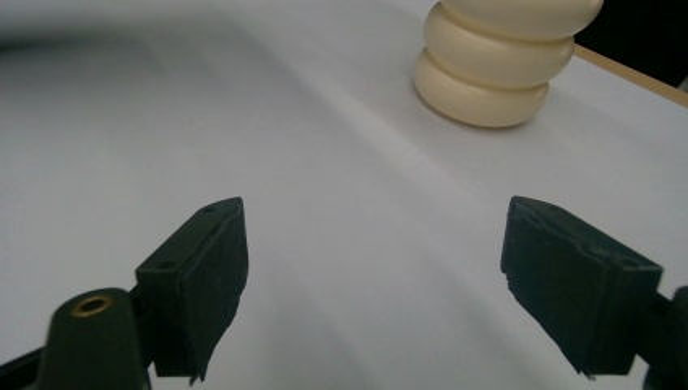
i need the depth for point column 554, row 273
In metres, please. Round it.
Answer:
0.08 metres, roughly.
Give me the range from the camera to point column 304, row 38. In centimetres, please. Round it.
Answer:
Maybe 34 centimetres.
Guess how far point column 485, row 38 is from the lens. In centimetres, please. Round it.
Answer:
22 centimetres from the camera.
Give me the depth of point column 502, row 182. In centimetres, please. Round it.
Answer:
22 centimetres from the camera.
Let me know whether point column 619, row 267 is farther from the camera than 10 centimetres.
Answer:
No
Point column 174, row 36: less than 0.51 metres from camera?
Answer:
Yes
